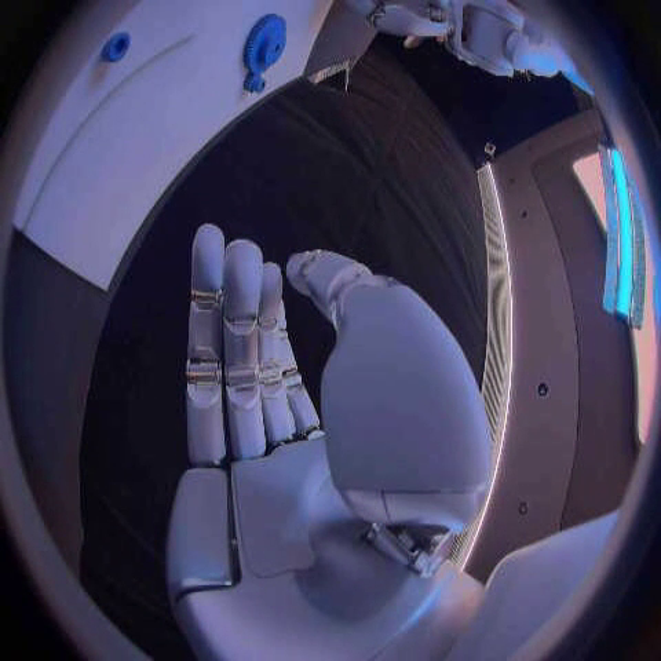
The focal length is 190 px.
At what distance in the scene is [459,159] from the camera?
1257mm

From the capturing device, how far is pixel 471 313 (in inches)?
45.30

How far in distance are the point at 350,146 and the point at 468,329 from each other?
1.23m

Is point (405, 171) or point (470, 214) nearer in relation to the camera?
point (405, 171)

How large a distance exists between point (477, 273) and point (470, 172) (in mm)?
1042

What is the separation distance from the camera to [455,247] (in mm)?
1058

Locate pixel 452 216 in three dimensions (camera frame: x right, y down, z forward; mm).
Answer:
(918, -662, 1063)

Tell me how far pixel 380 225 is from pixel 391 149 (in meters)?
0.47

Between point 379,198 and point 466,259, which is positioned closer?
point 379,198

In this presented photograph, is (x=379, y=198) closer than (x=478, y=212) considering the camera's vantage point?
Yes

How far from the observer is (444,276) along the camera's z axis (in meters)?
0.98

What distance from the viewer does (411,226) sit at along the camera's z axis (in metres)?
0.85

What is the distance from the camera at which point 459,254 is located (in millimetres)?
1082

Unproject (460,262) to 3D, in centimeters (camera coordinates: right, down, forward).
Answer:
(96.4, -39.2, 108.5)

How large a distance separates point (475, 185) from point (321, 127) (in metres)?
1.93

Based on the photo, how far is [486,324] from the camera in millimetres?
1308

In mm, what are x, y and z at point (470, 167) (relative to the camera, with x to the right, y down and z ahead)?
(1622, -1471, 1383)

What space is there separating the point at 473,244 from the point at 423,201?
0.73 meters

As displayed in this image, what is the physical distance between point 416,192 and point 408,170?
11.9 centimetres

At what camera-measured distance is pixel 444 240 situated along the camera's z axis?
39.14 inches

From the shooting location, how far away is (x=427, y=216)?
3.032ft
